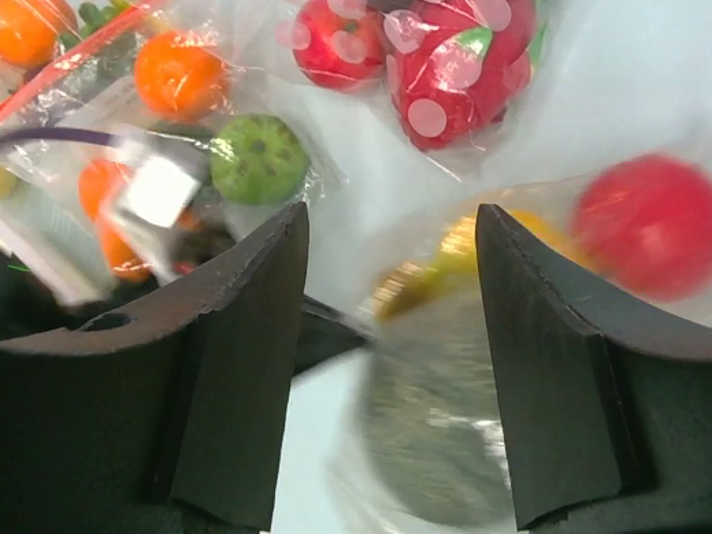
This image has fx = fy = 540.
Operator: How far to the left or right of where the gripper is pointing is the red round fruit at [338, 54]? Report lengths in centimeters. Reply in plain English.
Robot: To be in line with the red round fruit at [338, 54], the fingertips should slide 3.3 centimetres to the left.
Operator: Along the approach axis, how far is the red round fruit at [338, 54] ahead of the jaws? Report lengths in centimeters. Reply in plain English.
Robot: The gripper's remaining advance to be level with the red round fruit at [338, 54] is 22.3 centimetres.
